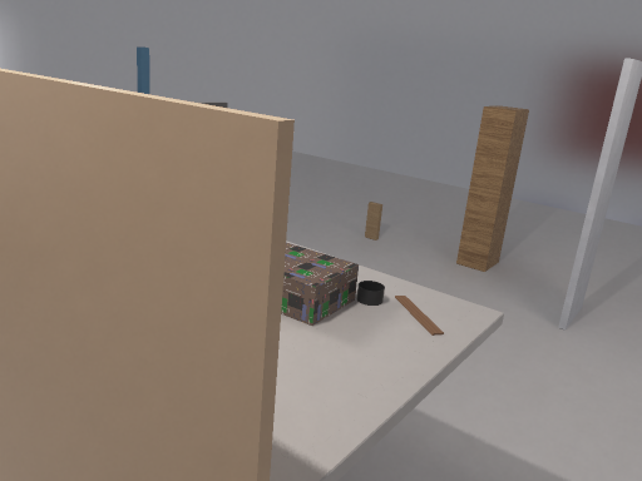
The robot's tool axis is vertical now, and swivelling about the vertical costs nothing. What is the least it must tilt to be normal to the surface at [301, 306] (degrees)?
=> 90
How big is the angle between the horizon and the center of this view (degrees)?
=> 18
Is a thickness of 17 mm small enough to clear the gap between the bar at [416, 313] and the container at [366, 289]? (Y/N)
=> Y
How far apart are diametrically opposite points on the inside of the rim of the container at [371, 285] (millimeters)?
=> 55
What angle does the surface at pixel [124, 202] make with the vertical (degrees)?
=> 0
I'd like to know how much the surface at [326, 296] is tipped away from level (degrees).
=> 90
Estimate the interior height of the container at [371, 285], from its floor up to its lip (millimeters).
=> 30
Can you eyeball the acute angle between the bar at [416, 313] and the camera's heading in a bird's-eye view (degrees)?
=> 19
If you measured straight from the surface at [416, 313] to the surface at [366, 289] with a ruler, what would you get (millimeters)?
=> 116
